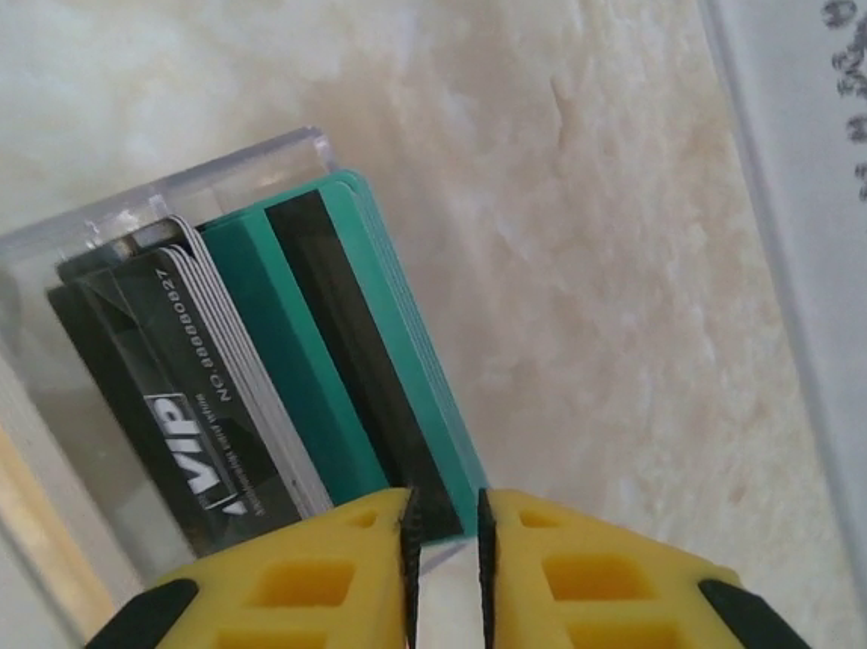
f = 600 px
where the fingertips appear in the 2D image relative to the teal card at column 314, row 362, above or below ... below
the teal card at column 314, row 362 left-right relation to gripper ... left
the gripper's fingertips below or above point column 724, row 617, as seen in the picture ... above
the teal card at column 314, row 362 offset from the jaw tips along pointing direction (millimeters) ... 40
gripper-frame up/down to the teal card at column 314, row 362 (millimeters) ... 3 up
